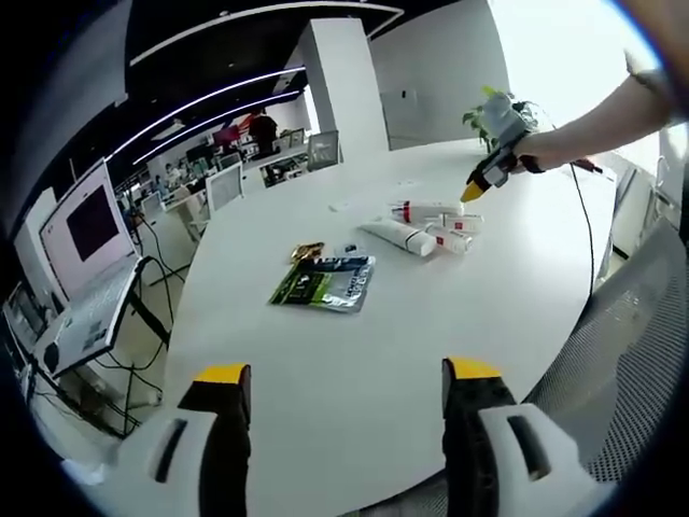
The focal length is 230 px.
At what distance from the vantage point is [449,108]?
2308 millimetres

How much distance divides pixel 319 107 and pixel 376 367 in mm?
3392

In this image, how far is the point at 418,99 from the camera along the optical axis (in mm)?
2672

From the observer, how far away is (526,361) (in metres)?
0.18

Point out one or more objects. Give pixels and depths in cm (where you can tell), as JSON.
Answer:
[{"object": "laptop", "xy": [81, 269]}, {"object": "mesh office chair", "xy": [635, 345]}, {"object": "potted plant", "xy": [475, 119]}, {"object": "white table", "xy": [324, 345], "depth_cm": 26.8}]

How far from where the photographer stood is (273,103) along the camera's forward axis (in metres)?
4.36

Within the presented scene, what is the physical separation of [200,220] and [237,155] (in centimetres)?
196.1

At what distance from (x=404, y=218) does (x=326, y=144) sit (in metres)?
1.96

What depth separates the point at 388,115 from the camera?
339.7 centimetres

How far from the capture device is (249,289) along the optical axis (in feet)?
1.30

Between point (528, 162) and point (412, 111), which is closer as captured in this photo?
point (528, 162)

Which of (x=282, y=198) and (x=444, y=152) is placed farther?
(x=444, y=152)

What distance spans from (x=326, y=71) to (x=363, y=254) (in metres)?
2.97

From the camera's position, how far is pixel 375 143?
2.91 metres

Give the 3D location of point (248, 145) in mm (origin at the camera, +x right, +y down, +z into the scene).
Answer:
(-1889, -2114, 3599)

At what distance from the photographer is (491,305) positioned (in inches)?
10.03

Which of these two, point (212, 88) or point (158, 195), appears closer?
point (158, 195)

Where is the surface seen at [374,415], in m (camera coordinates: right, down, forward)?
(0.025, 0.154, 0.184)
